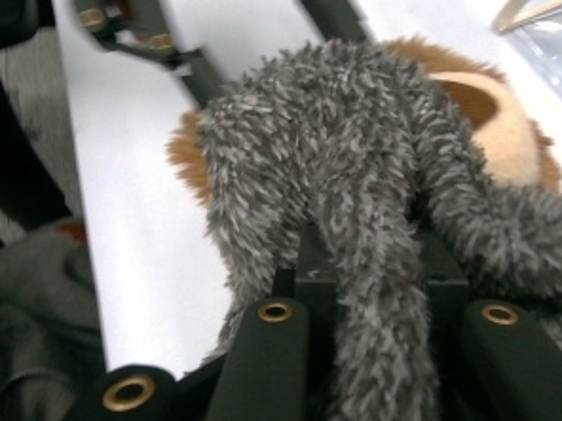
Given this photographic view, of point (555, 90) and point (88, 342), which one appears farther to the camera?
point (88, 342)

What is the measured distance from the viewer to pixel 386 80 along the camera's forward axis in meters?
0.12

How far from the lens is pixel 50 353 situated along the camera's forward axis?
285 mm

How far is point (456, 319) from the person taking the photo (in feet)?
0.24

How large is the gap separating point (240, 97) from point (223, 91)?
1.7 cm

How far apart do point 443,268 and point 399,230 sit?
1.1cm

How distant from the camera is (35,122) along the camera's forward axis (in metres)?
1.30

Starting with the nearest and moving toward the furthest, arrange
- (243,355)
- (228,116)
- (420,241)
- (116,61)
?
(243,355), (420,241), (228,116), (116,61)

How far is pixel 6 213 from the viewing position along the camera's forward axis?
1.589ft

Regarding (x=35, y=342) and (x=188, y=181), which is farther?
(x=35, y=342)

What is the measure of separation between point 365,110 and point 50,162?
4.243 feet

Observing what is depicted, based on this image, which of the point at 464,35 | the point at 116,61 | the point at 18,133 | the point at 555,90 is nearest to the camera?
the point at 555,90

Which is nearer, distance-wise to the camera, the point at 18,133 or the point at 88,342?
the point at 88,342

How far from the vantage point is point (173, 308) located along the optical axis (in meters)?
0.22

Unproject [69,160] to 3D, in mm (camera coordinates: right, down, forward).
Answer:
(-585, -140, 1212)

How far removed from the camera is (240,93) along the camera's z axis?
0.13 m

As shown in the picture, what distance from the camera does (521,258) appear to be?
8.2 cm

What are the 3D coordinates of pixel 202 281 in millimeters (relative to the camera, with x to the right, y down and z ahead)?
(-42, 38, 228)

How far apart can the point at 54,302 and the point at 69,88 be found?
0.16 meters

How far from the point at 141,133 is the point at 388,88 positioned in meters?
0.21

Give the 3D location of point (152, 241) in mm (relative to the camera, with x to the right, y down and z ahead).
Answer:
(-72, 18, 245)

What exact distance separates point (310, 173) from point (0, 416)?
0.27 metres

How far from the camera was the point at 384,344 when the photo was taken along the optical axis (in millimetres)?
70
